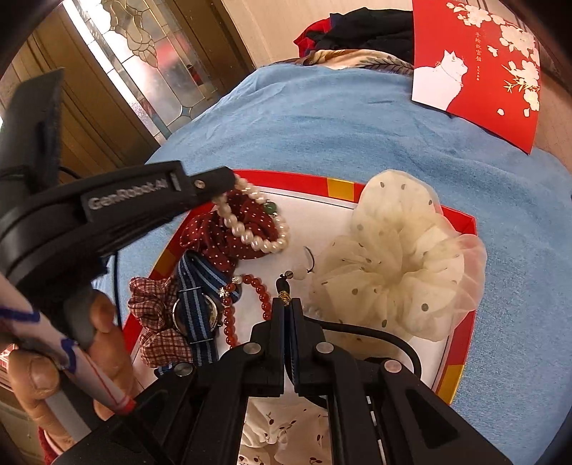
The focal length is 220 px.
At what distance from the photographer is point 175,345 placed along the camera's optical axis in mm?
153

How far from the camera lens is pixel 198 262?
0.181 metres

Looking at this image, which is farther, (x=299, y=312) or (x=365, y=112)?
(x=365, y=112)

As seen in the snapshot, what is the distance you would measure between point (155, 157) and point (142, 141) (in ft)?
1.211

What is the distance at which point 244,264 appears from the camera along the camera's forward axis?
7.64 inches

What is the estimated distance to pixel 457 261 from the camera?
103 millimetres

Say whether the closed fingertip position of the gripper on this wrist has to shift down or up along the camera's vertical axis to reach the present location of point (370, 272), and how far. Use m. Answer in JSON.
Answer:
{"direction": "up", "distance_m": 0.021}

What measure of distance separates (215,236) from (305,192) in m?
0.096

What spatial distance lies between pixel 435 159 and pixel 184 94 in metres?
0.942

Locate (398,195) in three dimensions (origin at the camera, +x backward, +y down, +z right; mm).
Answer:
(-139, -37, 83)

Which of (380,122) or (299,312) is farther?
(380,122)

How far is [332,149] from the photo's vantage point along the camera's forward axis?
0.243 m

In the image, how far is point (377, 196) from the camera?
0.470 ft

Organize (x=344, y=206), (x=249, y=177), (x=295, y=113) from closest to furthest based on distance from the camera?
(x=344, y=206), (x=249, y=177), (x=295, y=113)

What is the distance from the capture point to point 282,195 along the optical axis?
22.3cm

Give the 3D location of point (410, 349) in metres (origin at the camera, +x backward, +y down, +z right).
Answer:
(-0.109, 0.063, 0.079)

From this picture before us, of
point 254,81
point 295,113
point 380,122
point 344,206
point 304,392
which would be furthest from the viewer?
point 254,81

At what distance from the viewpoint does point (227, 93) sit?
0.815 m

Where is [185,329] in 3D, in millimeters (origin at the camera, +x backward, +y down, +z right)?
(-157, 66, -79)

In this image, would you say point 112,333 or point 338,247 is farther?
point 338,247

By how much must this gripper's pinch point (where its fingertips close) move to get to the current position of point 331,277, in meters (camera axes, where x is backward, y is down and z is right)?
(-0.005, -0.018, 0.029)

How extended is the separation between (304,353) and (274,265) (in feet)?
0.364

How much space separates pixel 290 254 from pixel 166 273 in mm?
132

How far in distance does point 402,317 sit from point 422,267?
0.114 ft

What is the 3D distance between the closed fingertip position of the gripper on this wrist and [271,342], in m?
0.045

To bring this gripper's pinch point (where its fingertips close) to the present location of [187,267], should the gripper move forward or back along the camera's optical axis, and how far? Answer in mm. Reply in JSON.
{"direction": "forward", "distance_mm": 46}

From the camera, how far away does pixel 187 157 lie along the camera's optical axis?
0.362 metres
